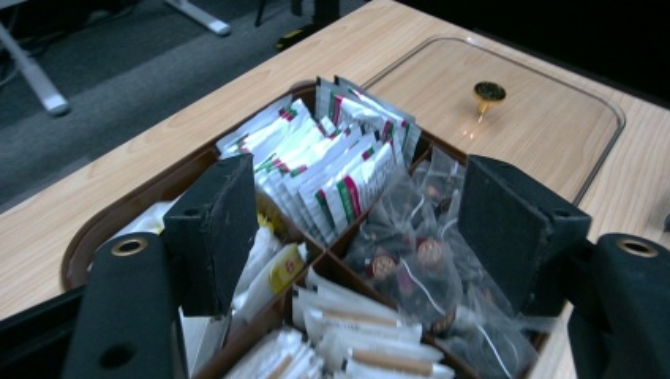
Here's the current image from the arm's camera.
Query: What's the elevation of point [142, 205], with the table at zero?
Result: 49 mm
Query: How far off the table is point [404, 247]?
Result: 54 mm
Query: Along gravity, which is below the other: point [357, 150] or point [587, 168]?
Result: point [587, 168]
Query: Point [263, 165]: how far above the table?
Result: 55 mm
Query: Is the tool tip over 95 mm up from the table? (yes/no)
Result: yes
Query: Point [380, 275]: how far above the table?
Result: 43 mm
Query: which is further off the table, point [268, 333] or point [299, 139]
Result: point [299, 139]
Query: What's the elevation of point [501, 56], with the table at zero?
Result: 0 mm
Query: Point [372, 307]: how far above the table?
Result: 54 mm
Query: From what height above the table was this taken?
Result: 255 mm
